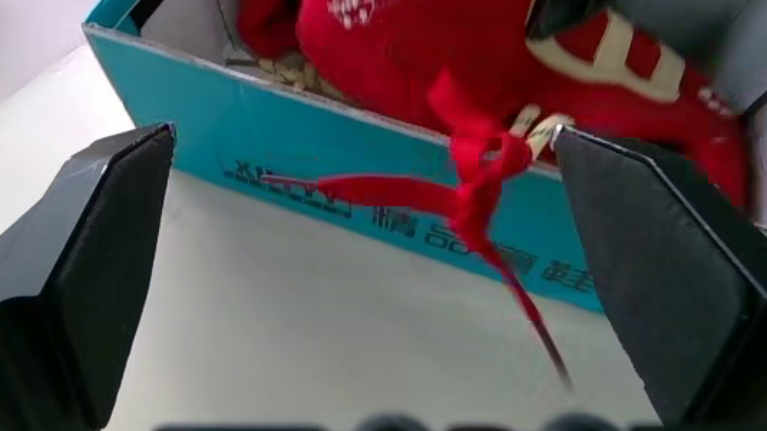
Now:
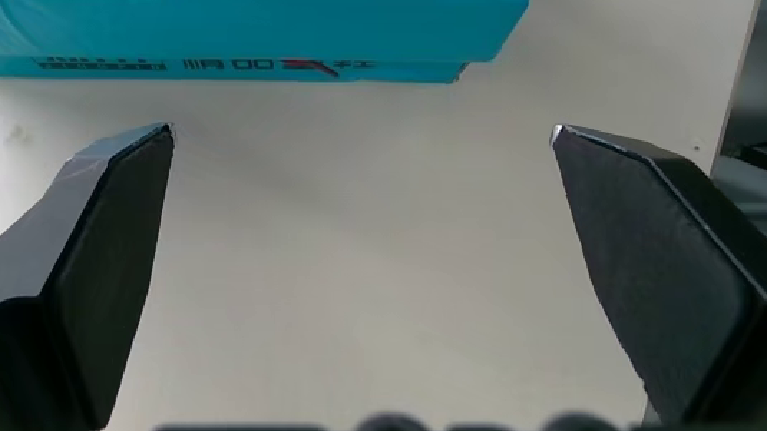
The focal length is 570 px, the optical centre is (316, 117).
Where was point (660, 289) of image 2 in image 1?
on the gripper
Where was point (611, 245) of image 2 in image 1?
on the gripper
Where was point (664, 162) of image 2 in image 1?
on the gripper
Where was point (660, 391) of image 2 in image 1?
on the gripper
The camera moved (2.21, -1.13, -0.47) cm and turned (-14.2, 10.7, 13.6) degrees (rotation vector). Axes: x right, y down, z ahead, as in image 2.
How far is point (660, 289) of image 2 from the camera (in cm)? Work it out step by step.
Same point in image 1: it moves with the camera, so can't triangulate
Depth: about 7.2 cm
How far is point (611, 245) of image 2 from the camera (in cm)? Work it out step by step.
Same point in image 1: it moves with the camera, so can't triangulate
Depth: about 8.4 cm
